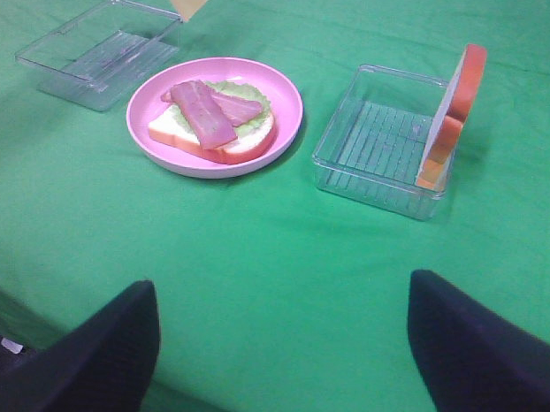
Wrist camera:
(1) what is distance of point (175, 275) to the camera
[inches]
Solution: 16.1
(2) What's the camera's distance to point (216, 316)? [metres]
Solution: 0.384
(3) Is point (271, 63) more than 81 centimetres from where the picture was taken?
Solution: No.
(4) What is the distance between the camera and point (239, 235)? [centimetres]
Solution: 43.7
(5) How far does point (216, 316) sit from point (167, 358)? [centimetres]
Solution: 5.0
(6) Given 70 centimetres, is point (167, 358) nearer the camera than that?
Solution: Yes.
